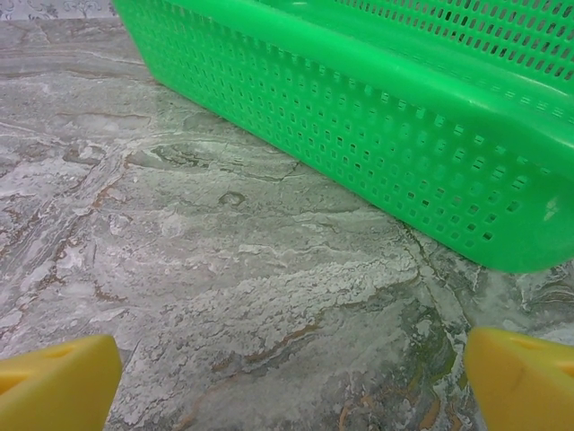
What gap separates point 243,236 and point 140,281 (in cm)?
5.5

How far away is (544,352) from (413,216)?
10.7cm

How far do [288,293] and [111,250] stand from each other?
0.305 ft

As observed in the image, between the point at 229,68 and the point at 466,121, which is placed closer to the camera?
the point at 466,121

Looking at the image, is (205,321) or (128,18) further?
(128,18)

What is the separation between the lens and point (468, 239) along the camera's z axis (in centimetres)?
16.1

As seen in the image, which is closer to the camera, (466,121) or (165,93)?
(466,121)

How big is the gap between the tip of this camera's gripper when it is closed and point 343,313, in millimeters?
72

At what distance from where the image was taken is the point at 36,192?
201 millimetres

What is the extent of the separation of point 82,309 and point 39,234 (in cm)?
5.5

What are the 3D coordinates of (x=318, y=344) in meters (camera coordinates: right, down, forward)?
(0.013, 0.056, 0.151)

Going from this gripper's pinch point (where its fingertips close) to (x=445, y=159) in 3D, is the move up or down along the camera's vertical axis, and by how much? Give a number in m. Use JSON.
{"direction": "up", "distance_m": 0.057}

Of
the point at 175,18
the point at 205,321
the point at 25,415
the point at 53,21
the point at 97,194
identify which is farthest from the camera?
the point at 53,21

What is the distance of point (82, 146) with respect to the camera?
0.746 ft

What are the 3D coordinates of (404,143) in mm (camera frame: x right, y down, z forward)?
(47, -29, 141)

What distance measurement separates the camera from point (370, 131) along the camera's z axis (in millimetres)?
150

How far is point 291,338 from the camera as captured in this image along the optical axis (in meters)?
0.152

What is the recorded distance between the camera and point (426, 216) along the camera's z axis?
0.556 ft

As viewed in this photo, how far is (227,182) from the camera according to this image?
210mm

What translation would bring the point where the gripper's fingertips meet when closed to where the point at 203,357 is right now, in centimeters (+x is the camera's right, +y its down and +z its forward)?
(-3.7, 2.4, 5.3)

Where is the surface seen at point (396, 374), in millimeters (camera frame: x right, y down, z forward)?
(45, 66, 144)

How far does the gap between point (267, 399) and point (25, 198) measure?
6.87 inches

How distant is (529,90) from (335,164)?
0.174 metres

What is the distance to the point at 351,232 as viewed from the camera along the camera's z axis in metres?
0.190

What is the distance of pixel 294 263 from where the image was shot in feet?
0.579

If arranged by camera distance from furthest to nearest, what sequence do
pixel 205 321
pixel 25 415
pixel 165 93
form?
pixel 165 93, pixel 205 321, pixel 25 415

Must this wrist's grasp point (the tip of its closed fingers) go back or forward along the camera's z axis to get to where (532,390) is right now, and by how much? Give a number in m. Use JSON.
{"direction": "back", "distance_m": 0.023}
